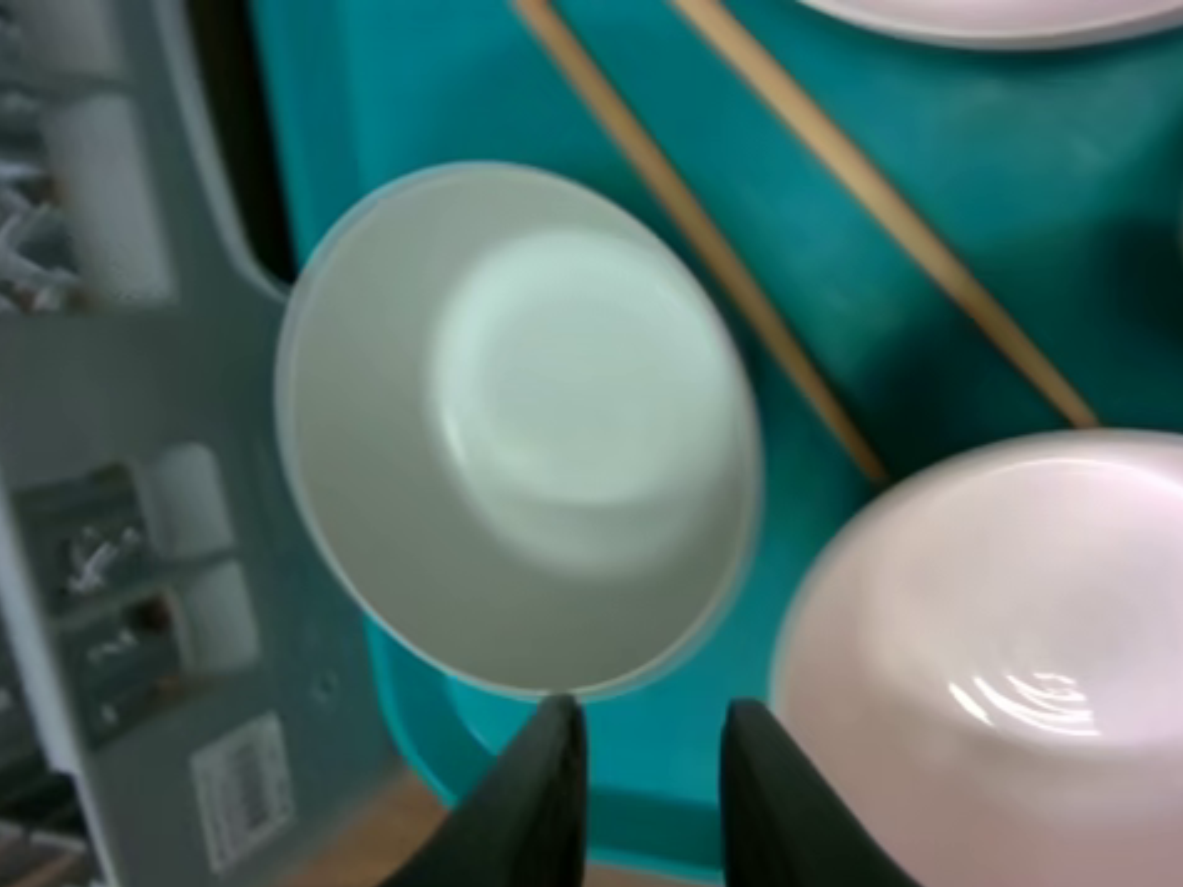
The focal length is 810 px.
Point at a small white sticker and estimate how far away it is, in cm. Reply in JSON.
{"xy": [239, 766], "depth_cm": 20.9}
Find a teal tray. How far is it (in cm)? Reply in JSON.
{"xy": [1035, 147], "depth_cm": 16.9}
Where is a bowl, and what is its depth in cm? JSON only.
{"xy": [515, 411], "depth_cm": 22.5}
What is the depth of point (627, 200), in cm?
20.2
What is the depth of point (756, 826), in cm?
7.0
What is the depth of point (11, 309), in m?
0.167
